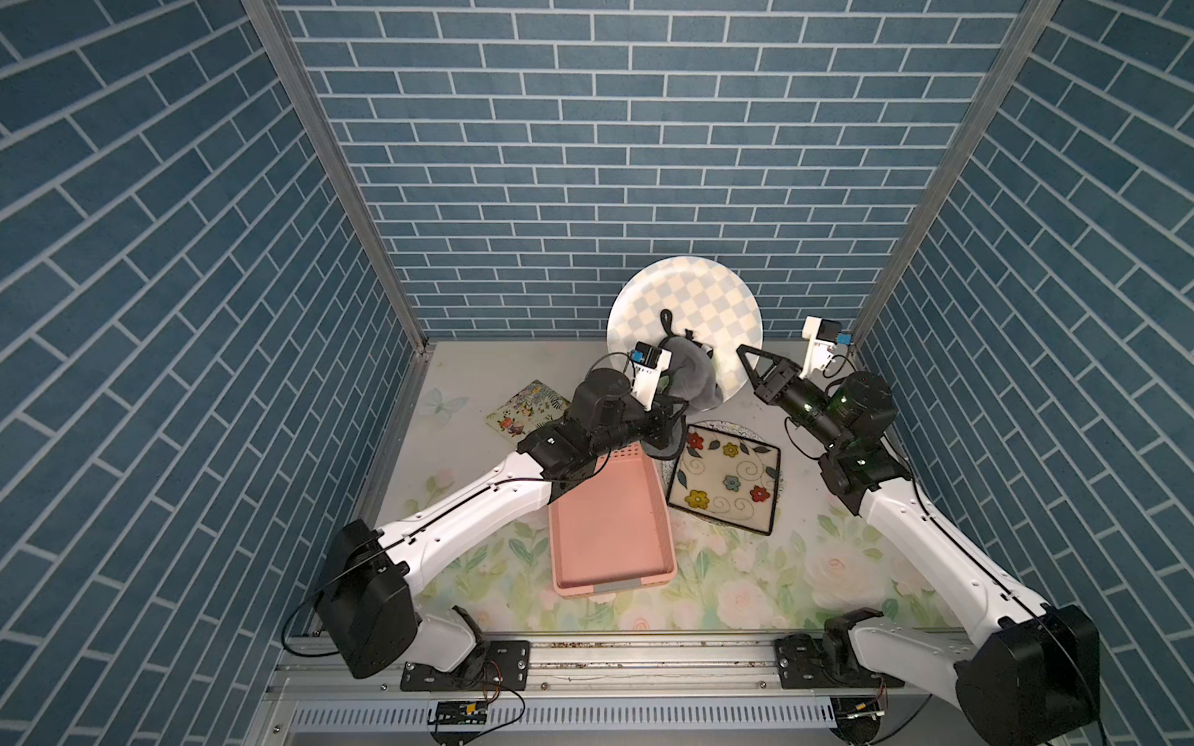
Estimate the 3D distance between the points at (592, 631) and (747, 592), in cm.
28.7
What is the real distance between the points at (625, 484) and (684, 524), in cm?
14.5
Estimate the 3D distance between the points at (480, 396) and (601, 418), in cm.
60.8
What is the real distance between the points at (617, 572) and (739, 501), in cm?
28.1
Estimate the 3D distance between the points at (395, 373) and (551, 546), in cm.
66.0
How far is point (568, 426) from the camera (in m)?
0.590
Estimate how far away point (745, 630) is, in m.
0.801
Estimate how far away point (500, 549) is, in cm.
87.7
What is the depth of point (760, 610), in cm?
81.6
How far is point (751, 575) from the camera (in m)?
0.851
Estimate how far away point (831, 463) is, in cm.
59.9
